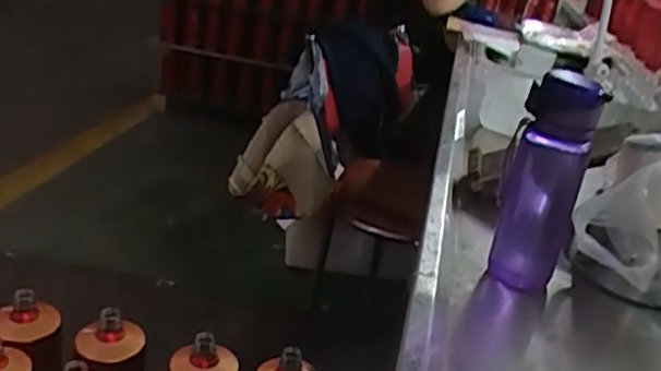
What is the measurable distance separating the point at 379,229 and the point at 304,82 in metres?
0.386

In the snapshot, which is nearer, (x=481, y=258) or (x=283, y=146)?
(x=481, y=258)

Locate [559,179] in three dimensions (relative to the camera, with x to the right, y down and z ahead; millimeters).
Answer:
(240, -6, 737)

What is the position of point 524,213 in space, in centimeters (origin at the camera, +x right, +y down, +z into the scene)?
(20.5, 2.9, 74.4)

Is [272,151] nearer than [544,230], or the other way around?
[544,230]

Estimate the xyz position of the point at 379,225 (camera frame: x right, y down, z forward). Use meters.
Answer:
(0.113, 0.093, 1.639)

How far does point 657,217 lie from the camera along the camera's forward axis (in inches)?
27.48

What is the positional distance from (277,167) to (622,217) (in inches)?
36.33

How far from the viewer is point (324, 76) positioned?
1.500 metres

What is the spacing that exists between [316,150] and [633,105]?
65.2 cm

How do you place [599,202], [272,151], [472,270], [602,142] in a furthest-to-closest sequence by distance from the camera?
[272,151] > [602,142] > [472,270] > [599,202]

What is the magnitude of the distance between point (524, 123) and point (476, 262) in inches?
7.14

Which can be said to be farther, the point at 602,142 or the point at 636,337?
the point at 602,142

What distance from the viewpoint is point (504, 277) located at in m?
0.764

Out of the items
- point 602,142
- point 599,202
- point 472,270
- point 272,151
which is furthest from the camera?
point 272,151

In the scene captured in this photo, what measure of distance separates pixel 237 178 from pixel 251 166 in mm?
64

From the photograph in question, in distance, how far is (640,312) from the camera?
0.790m

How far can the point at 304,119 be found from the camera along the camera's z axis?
4.966 feet

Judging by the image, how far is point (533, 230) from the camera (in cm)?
74.5

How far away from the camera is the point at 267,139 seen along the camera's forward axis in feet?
4.815

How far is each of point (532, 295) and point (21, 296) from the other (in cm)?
60.2

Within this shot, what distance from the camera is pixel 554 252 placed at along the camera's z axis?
759mm

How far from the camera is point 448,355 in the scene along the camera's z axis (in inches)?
25.16
